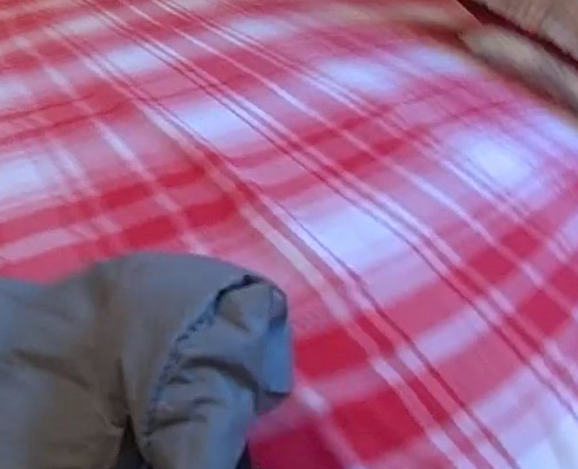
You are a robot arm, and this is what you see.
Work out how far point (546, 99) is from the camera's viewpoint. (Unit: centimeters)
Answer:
53.4 cm.
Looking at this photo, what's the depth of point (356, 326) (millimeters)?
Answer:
260 mm.
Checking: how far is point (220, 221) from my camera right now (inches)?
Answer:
12.6 in.
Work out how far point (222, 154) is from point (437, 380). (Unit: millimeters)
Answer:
223 mm.
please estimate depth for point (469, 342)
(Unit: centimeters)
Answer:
25.9 cm.
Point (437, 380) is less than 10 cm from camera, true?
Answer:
No.
